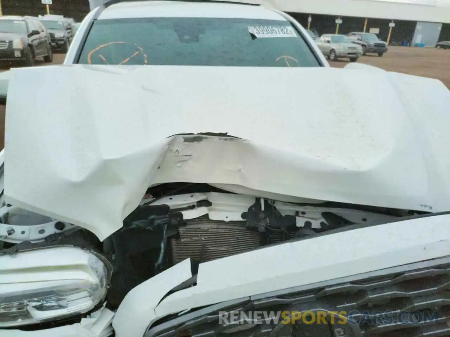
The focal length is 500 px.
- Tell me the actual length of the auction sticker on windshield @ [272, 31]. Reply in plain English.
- At full length, the auction sticker on windshield @ [272, 31] measures close to 0.9 ft.
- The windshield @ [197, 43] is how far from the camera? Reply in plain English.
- The estimated depth of the windshield @ [197, 43] from the camera is 9.4 ft.
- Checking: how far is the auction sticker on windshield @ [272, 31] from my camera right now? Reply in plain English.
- Along the camera's viewing axis, the auction sticker on windshield @ [272, 31] is 9.8 ft out.
